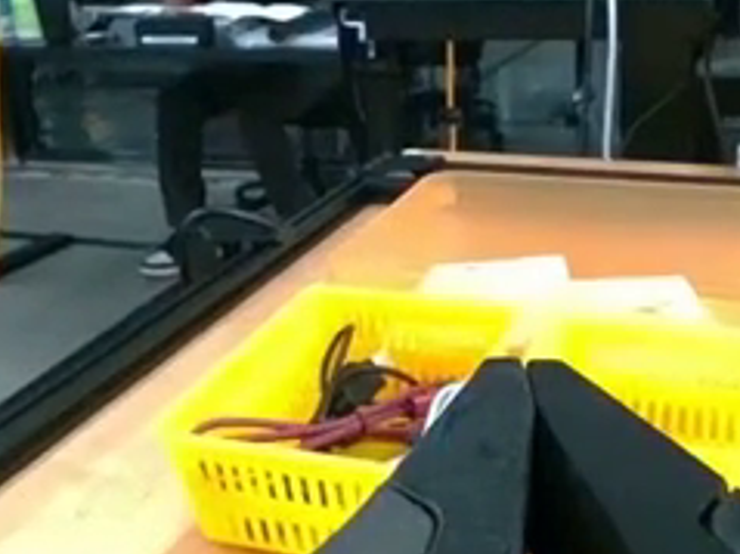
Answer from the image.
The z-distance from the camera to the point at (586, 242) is 63 cm.
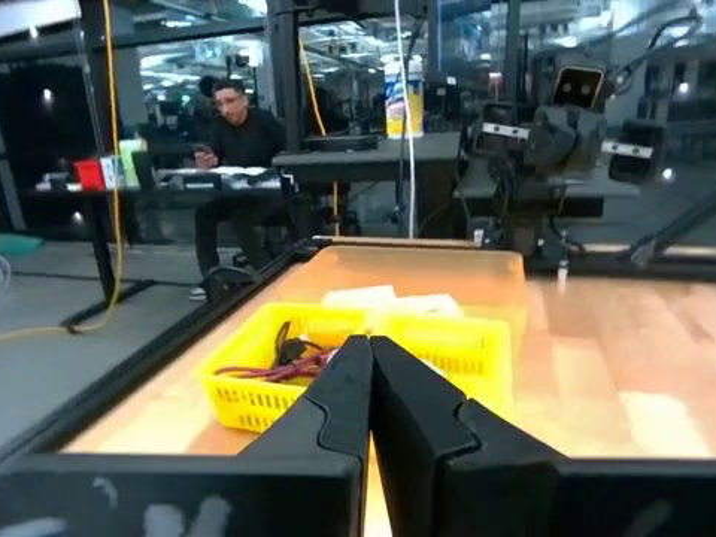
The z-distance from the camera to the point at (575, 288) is 65 cm.
